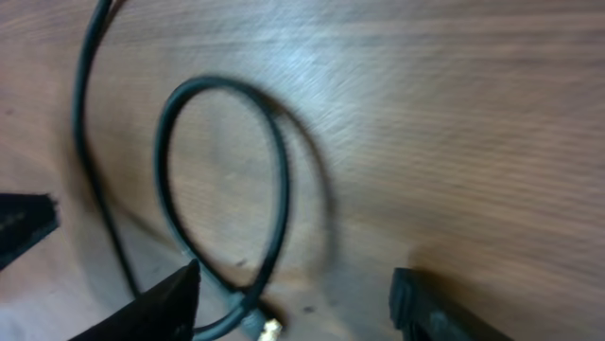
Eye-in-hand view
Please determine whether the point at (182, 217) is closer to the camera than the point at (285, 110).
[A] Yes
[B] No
[B] No
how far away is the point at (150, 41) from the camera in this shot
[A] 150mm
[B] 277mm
[A] 150mm
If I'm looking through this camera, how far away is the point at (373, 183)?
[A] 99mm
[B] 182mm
[A] 99mm
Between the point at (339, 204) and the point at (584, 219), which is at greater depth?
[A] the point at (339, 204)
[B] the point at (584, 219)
[A] the point at (339, 204)
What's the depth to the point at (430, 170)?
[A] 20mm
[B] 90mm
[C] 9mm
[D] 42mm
[B] 90mm
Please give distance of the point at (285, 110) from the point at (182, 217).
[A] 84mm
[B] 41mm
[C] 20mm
[A] 84mm
